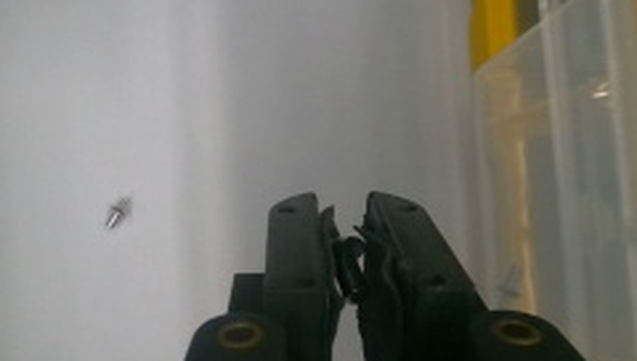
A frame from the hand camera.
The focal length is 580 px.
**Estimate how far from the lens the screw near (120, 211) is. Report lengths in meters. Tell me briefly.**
0.289 m.

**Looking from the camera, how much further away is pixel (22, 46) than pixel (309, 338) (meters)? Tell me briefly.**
Just about 0.210 m.

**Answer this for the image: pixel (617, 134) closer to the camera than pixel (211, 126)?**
yep

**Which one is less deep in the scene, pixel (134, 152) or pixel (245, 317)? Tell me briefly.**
Pixel (245, 317), I think.

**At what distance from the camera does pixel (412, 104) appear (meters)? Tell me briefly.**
0.325 m from the camera.

